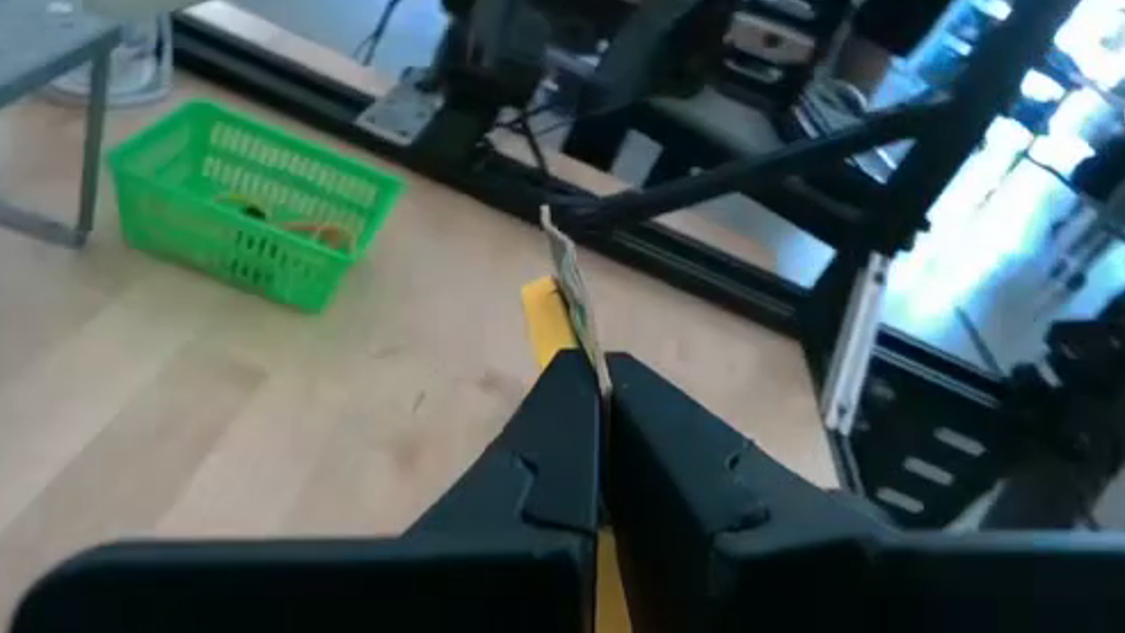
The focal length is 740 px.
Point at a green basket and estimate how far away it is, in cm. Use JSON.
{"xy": [218, 158], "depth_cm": 51.0}
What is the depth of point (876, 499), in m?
0.72
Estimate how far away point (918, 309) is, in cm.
300.0
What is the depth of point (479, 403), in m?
0.45
